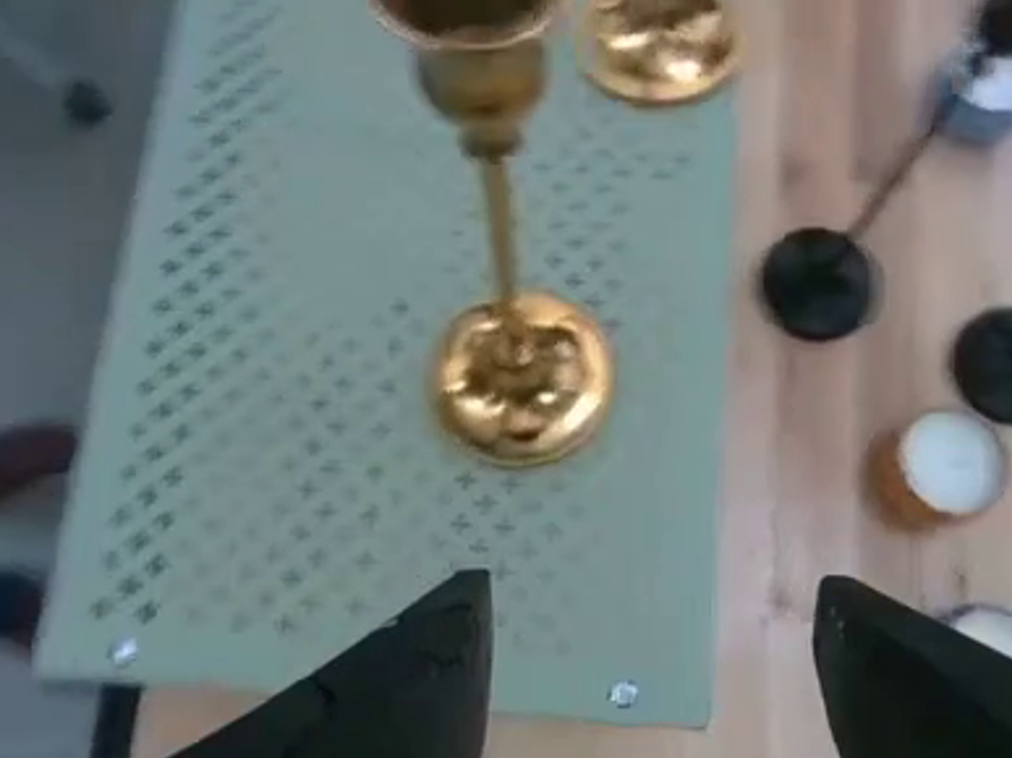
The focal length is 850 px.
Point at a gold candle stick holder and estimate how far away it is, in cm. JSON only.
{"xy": [660, 37], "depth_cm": 33.1}
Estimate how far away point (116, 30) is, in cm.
145.9
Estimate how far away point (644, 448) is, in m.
0.307
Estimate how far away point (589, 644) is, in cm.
29.1
